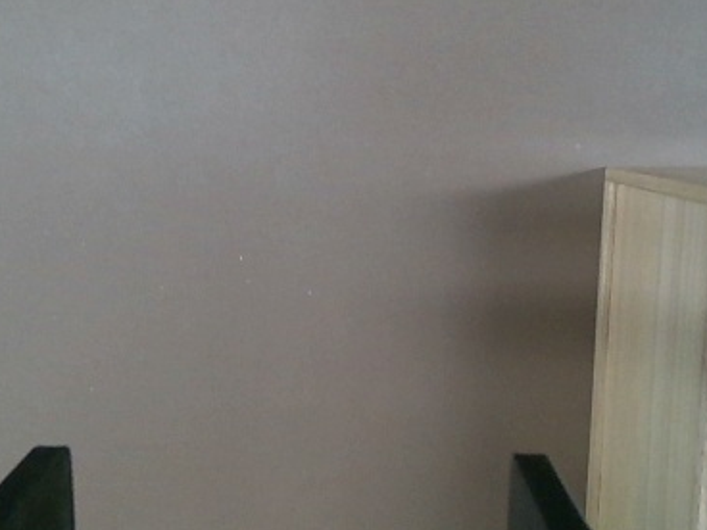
Which of the point at (189, 440) or the point at (654, 256) is the shorter distance from the camera? the point at (654, 256)
What's the as-the-crow-flies distance from the point at (189, 440) to the point at (379, 317) (centimeters)? 20.4 centimeters
In this picture, how far from the camera is the point at (379, 317) (centimeters)? 65.2 centimeters
How much distance separates the camera from the point at (452, 171) (centimeters)? 62.8 centimeters
How far off is the point at (654, 256) from the point at (2, 446) (centimeters)? 57.6 centimeters
